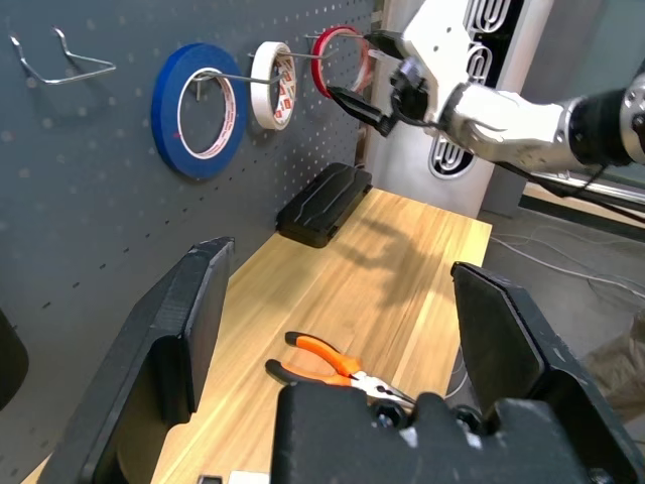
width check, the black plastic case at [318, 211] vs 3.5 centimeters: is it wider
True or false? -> True.
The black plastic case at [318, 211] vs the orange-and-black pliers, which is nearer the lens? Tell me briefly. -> The orange-and-black pliers.
